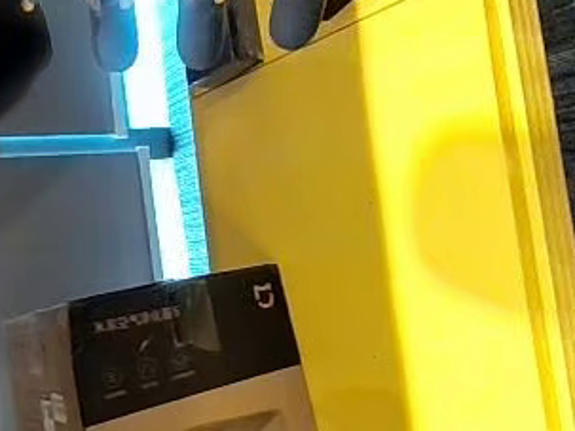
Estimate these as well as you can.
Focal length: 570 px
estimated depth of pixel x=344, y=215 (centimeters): 58
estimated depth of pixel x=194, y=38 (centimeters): 16
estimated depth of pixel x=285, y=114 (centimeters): 62
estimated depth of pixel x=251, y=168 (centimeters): 65
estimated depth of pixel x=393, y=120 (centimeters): 54
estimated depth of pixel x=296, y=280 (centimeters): 63
